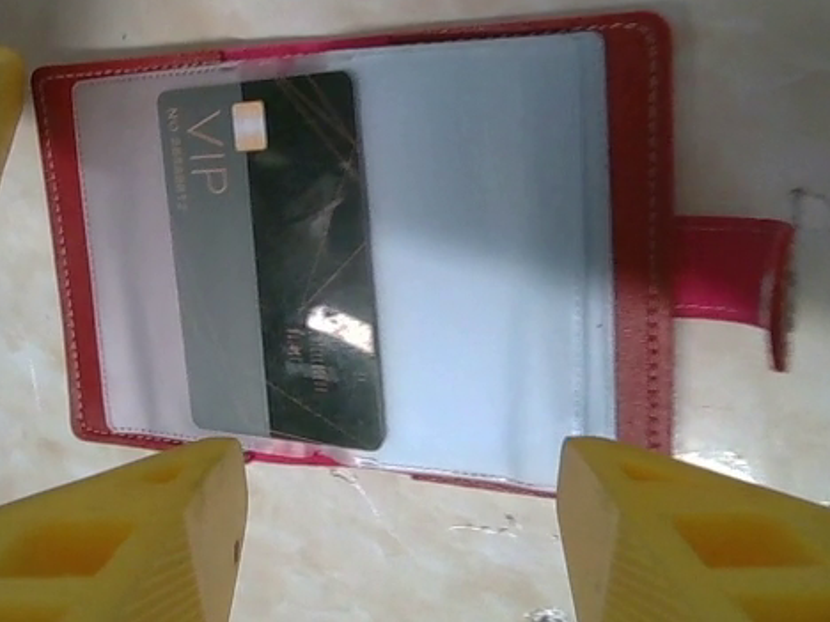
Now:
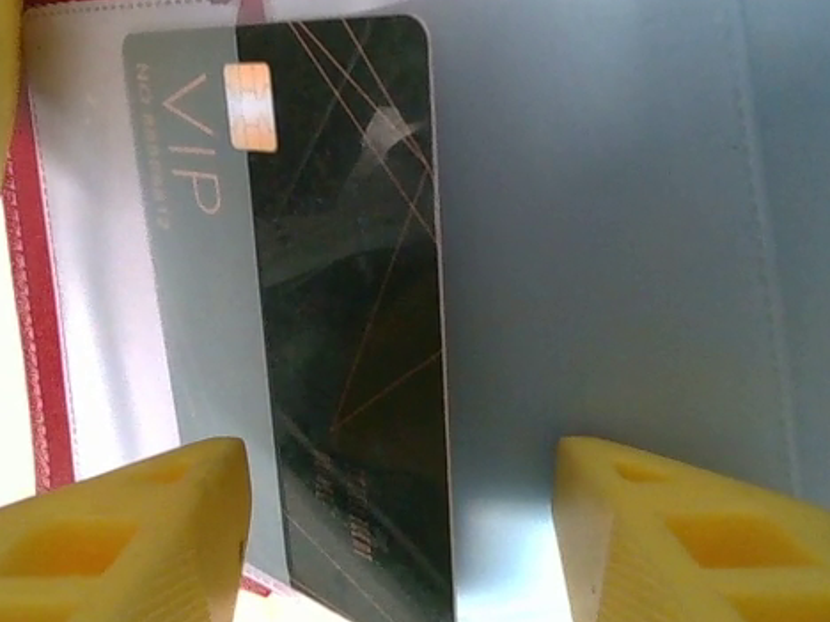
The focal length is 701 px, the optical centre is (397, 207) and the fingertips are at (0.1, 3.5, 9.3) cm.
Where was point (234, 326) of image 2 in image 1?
[229, 265]
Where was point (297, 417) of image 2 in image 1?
[277, 311]
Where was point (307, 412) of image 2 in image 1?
[284, 305]
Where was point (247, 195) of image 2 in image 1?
[245, 179]
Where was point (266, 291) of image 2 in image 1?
[258, 234]
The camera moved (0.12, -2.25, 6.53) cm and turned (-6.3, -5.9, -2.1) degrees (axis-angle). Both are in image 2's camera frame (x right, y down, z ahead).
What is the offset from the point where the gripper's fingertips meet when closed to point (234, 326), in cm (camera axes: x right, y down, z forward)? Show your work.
In image 1: (229, 265)
Lens distortion: small
Without the rotation = (229, 265) rotated by (6.3, 5.9, 2.1) degrees = (304, 183)
Shift in y = 183 − 326 = -143 px
Pixels from centre = 183 − 207 = -24 px
Depth = (focal length × move down − pixels from centre × move ahead) ÷ shift = (701 × (-2.25) − (-24) × 6.53) ÷ (-143) = (-1577.25 − (-156.72)) ÷ (-143) = -1420.53 ÷ (-143) = 9.9 cm
Right of the camera = (x − centre x) × depth ÷ focal length = (234 − 397) × 9.9 ÷ 701 = -2.3 cm
Down from the camera = (y − centre y) × depth ÷ focal length = (326 − 207) × 9.9 ÷ 701 = 1.7 cm
From the fingertips = (right, down, depth) − fingertips = (-2.3, 1.7, 9.9) − (0.1, 3.5, 9.3) = (-2.4, -1.8, 0.6) cm
Between the fingers? maybe
